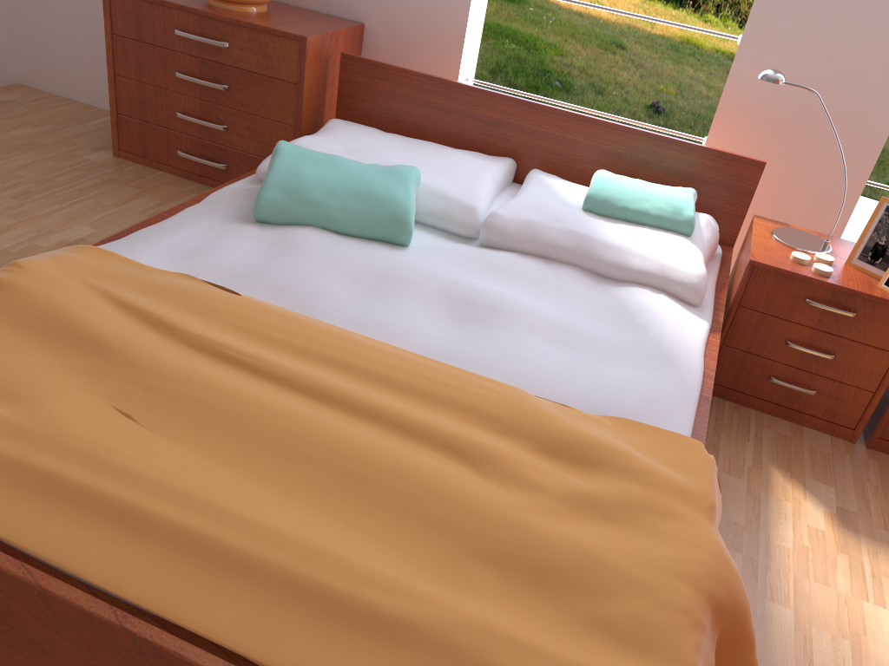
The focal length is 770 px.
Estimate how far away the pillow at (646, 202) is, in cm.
224.6
